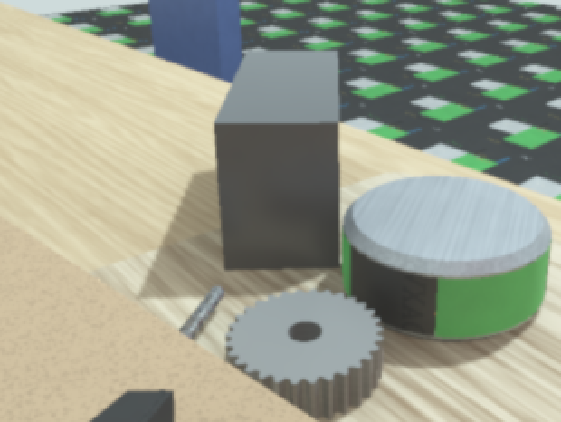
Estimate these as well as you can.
1. How far back from the lens is the gear near <317, 364>, in cm?
23.8 cm.
2. how far away is the surface at <285, 359> from the camera in this shot
Measure in cm.
24.1 cm.
3. Relative to the camera, is the can near <446, 258> nearer than the block near <281, 162>?
Yes.
4. I want to know how far the surface at <266, 357> is from the camera. Measure in cm.
24.3 cm.
